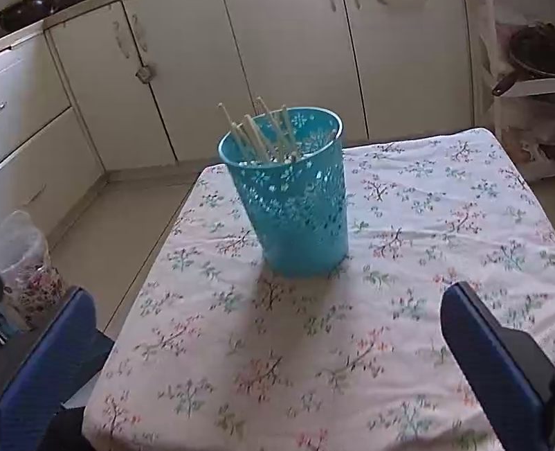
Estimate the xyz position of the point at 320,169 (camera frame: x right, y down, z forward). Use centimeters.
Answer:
(4.1, -5.3, 39.9)

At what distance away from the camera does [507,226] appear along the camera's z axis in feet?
1.491

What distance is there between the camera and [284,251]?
1.512ft

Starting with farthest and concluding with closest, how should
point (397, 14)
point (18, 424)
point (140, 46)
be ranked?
1. point (140, 46)
2. point (397, 14)
3. point (18, 424)

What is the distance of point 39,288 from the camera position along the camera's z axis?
1.027m

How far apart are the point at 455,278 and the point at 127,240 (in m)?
1.216

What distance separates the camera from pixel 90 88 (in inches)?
58.20

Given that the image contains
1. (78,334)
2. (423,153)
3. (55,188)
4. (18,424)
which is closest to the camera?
(18,424)

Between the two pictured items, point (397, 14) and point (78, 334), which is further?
point (397, 14)

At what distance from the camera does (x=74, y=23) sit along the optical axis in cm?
131.2

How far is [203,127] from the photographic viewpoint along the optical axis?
1.506m

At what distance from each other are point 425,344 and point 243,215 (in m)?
0.329

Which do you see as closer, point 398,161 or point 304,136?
point 304,136

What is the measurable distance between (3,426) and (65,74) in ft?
5.624

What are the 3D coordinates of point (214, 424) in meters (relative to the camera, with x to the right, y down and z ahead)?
(-0.054, 0.179, 0.348)

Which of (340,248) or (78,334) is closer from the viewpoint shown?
(78,334)

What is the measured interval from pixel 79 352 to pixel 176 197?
1494 millimetres

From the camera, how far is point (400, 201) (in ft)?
1.811

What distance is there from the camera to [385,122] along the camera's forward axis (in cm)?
135.8

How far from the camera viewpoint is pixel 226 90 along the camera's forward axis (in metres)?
1.392

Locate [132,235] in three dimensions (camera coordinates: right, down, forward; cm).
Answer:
(-50.4, 4.1, 142.8)

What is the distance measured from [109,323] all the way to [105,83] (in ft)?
2.952

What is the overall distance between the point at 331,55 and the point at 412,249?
0.948m
